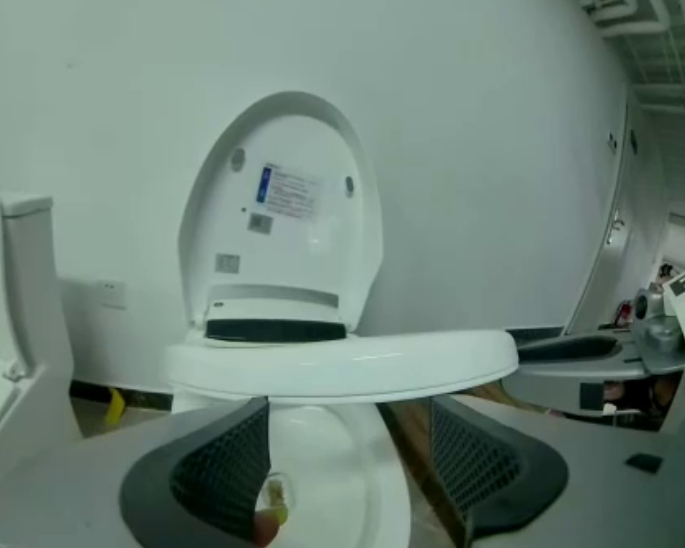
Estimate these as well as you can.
Prompt: Estimate how far the lid at x=286, y=208 lies from the surface at x=321, y=123 in the physical scene.
Response: roughly 23.1 centimeters

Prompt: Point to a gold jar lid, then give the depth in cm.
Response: I can't answer that: there isn't a gold jar lid in the photo.

Prompt: Roughly how much farther back than the surface at x=170, y=130 is the surface at x=525, y=301?
Response: roughly 64.6 centimeters

